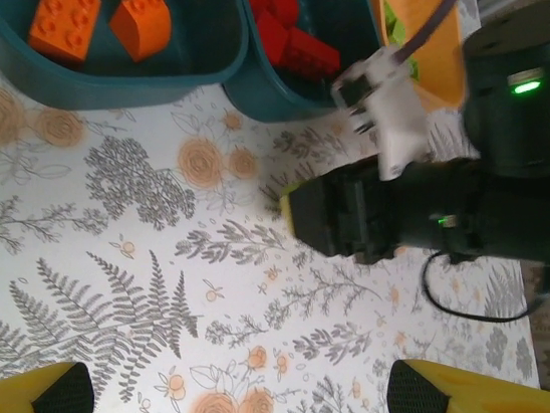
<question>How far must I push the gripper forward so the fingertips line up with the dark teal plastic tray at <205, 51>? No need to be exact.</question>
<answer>About 10 inches.</answer>
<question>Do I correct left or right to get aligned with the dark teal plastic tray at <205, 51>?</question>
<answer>From what I can see, left.</answer>
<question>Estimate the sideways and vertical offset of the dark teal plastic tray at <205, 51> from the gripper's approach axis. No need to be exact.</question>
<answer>Go 1 inch to the left and 3 inches up.</answer>
